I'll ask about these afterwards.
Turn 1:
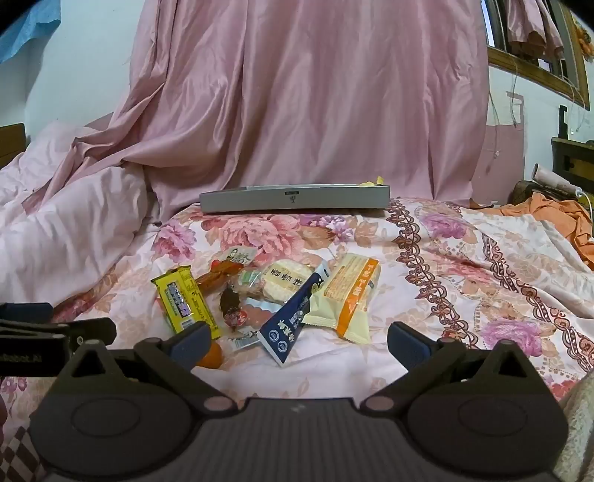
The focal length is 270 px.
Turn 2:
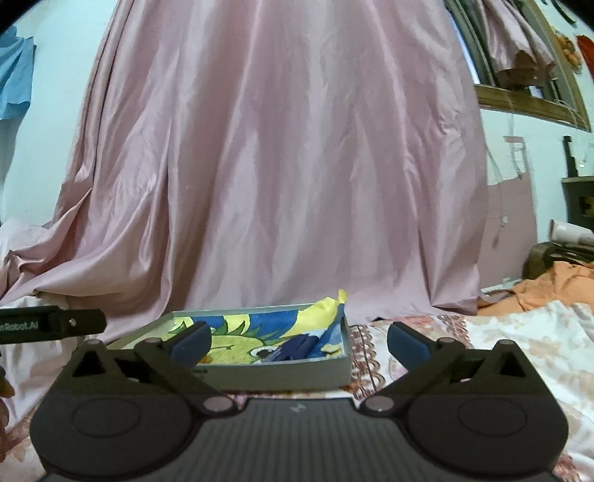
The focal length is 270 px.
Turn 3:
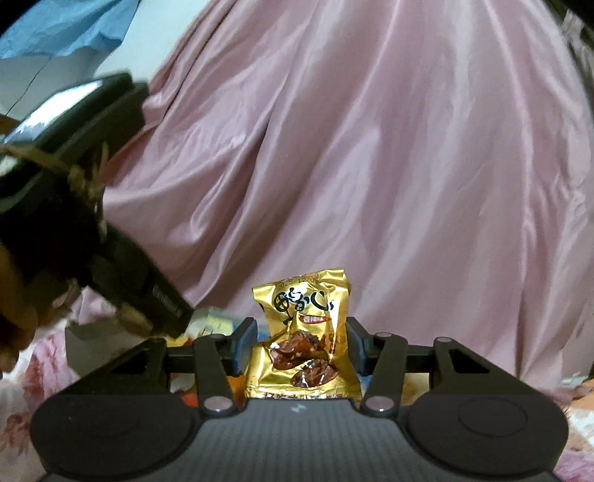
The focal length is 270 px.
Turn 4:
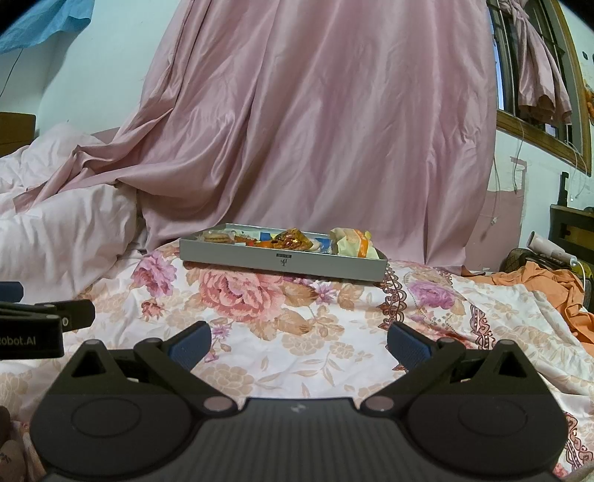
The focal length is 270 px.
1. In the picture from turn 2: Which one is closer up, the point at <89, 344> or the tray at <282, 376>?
The point at <89, 344> is the nearer one.
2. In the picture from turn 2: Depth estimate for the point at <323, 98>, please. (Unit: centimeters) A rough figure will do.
That's 49 centimetres.
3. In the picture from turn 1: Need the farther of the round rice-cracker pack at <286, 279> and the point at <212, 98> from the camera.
My answer is the point at <212, 98>.
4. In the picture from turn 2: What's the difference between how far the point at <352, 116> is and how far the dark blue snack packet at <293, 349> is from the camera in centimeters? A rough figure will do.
By about 17 centimetres.
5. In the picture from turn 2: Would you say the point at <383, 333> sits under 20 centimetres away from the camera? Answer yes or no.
No
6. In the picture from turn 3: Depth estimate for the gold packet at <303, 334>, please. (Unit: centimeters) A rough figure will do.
Depth: 14 centimetres.
